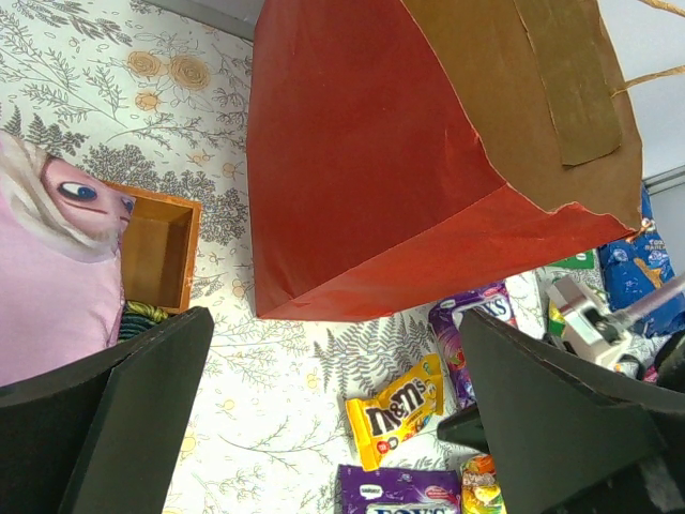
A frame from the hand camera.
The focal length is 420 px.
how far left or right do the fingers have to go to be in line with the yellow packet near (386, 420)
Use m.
0.043m to the right or so.

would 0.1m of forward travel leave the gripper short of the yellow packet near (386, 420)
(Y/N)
N

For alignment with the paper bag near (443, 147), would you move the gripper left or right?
That's right.

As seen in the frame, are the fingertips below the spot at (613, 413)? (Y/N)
N.

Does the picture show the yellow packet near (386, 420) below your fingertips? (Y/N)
Y.

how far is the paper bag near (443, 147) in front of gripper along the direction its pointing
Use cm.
The paper bag near (443, 147): 6.9cm.

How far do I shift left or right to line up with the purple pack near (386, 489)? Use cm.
4.3cm to the right.

